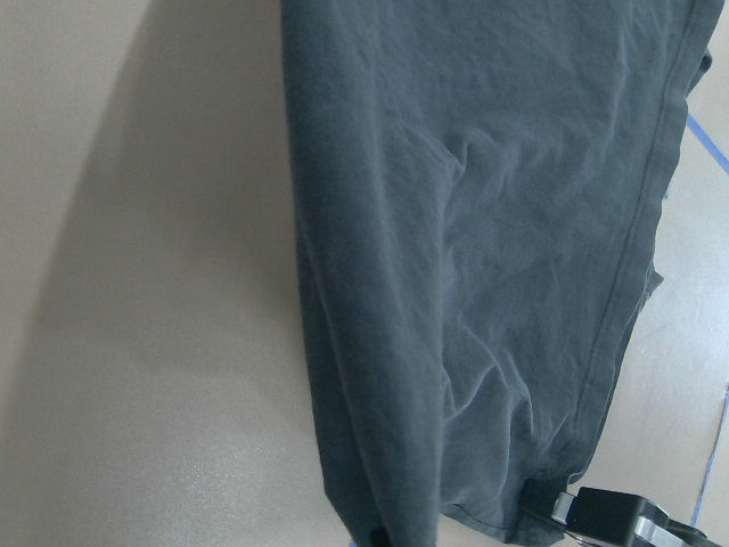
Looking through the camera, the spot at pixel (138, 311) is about 217mm away.
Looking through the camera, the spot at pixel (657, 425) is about 445mm away.
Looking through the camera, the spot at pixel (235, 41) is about 229mm away.
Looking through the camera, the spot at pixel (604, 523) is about 315mm away.
